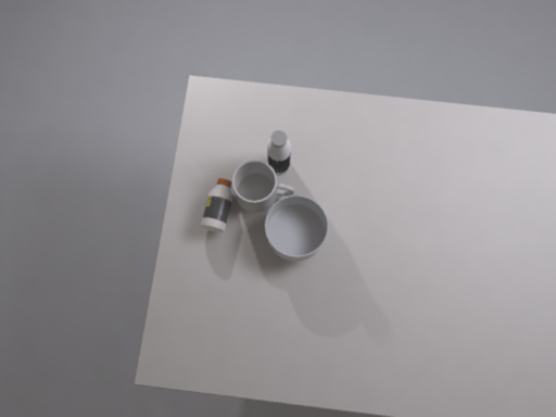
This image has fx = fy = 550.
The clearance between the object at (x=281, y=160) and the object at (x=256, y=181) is 1.0 cm.
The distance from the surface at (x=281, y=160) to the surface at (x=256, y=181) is 10.2 cm.
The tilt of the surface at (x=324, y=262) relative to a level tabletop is 0 degrees.
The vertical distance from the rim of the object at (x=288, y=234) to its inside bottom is 5.5 cm.
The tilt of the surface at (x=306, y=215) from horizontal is 1 degree.
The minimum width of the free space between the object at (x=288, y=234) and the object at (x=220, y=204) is 7.9 cm.
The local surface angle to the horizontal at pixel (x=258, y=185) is 0 degrees.
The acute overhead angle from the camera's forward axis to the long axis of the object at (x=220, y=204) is 14 degrees.
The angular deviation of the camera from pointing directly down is 16 degrees.
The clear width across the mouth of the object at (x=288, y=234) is 11.9 cm.
